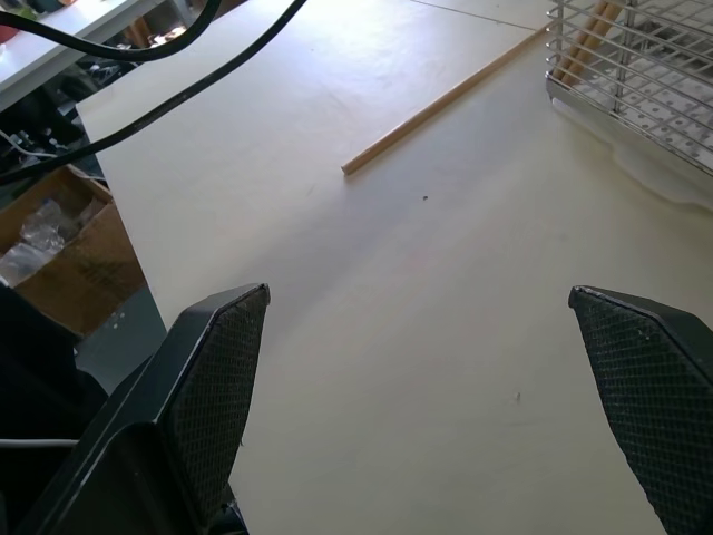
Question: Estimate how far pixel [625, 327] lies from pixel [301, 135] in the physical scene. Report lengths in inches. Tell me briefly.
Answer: The estimated distance from pixel [625, 327] to pixel [301, 135] is 14.2 inches.

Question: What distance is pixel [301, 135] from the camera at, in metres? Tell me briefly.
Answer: From the viewpoint of this photo, pixel [301, 135] is 0.403 metres away.

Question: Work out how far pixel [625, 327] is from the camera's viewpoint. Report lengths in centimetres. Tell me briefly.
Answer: Pixel [625, 327] appears at a camera distance of 8.2 centimetres.

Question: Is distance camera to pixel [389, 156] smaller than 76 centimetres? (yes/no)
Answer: Yes

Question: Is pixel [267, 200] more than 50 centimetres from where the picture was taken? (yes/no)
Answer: No

